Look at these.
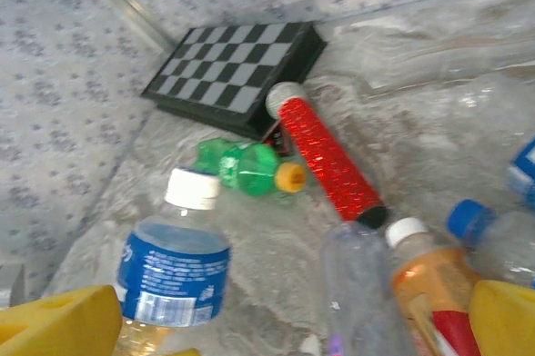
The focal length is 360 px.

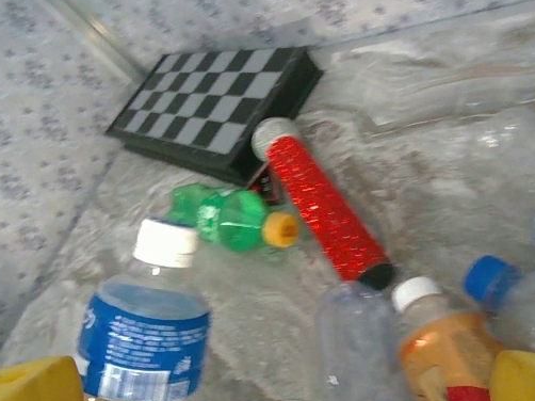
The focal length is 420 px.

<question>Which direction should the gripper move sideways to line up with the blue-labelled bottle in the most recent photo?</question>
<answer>Left.</answer>
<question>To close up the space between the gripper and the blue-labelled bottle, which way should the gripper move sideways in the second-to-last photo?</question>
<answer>Left.</answer>
